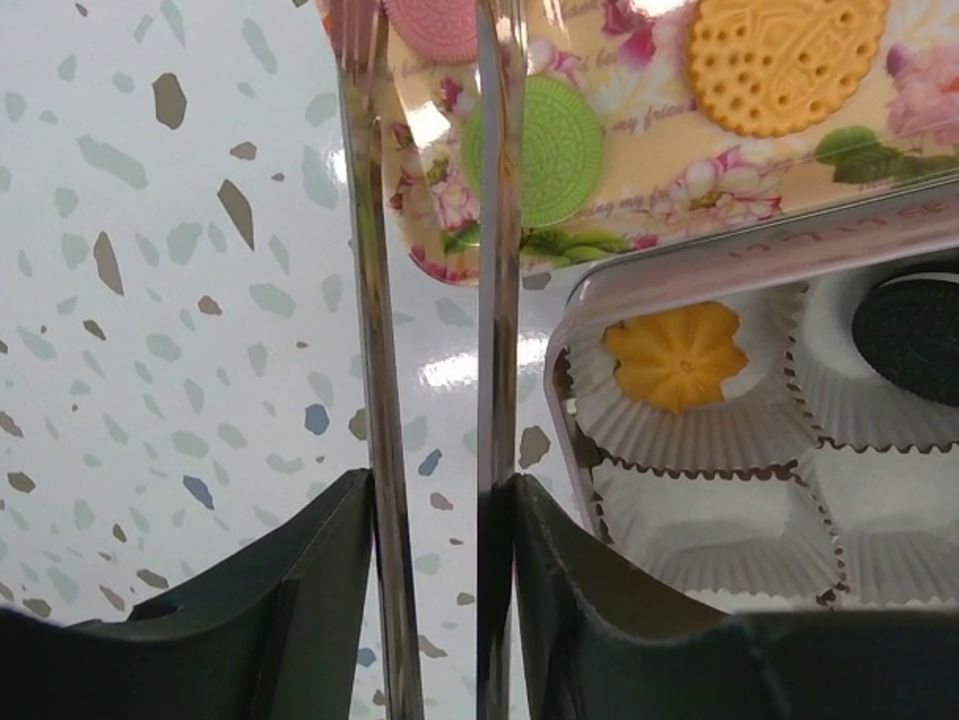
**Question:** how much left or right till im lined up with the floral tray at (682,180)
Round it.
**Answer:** right 3 inches

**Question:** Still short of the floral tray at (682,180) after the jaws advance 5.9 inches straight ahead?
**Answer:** no

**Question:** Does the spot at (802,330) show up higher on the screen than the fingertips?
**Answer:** yes

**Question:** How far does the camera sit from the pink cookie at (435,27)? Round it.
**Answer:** 7 inches

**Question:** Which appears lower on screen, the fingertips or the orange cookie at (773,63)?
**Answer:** the fingertips

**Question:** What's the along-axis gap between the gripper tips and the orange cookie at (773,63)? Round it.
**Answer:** 3 inches

